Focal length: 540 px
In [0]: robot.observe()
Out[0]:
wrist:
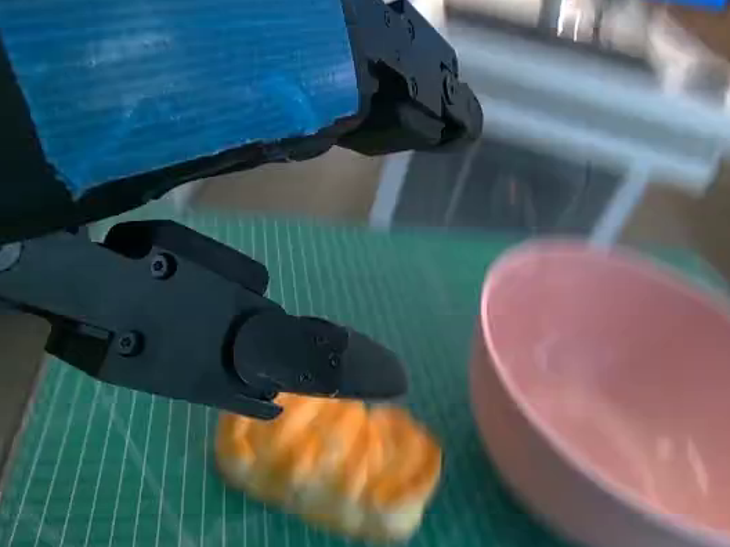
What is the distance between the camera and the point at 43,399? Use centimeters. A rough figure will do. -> 28 cm
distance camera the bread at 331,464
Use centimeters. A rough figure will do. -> 24 cm
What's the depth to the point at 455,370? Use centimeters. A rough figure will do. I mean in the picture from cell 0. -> 36 cm
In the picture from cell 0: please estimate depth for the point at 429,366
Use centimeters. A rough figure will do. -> 36 cm
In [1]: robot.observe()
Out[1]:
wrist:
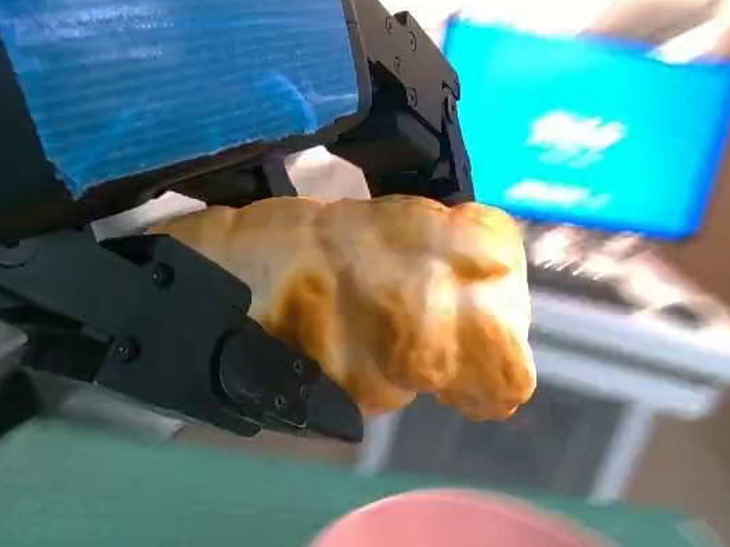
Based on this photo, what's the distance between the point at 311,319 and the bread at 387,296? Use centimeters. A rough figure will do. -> 2 cm
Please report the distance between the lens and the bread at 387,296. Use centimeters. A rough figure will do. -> 12 cm
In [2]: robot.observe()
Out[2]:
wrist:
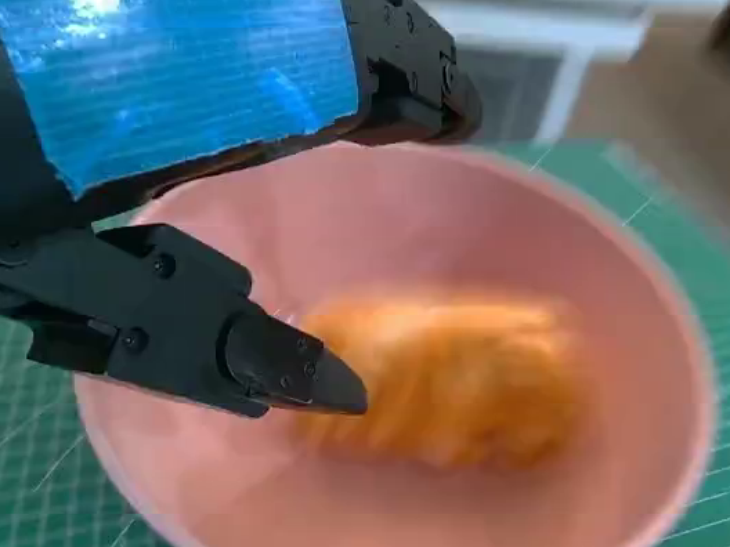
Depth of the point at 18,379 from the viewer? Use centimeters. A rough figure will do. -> 25 cm
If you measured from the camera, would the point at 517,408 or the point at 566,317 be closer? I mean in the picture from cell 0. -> the point at 517,408
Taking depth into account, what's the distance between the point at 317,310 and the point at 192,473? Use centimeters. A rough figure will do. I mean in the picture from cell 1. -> 35 cm
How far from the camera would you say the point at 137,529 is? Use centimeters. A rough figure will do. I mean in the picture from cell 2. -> 21 cm
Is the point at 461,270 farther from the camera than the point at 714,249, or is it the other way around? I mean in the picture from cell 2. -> the point at 714,249
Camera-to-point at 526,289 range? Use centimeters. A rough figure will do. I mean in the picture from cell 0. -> 32 cm
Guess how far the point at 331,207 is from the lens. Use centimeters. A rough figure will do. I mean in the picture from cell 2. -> 24 cm
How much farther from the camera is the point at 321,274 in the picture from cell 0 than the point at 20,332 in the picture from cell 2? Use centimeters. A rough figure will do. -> 13 cm
